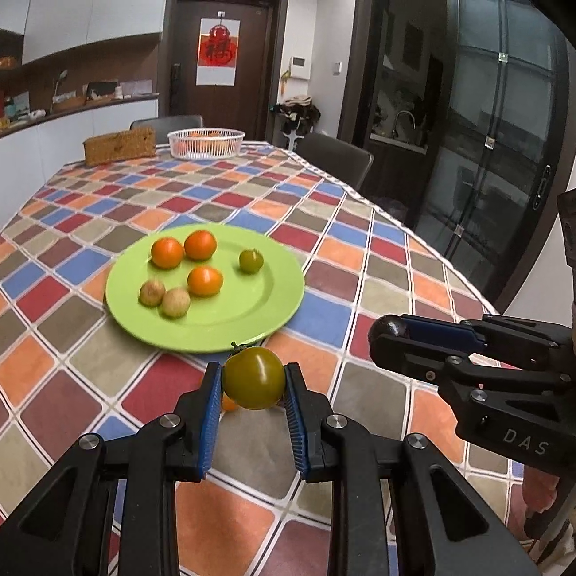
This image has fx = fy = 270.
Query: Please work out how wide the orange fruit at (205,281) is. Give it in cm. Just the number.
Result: 3.6
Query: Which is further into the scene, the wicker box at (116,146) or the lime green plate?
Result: wicker box
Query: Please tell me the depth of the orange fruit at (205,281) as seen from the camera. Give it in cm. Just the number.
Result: 27.3
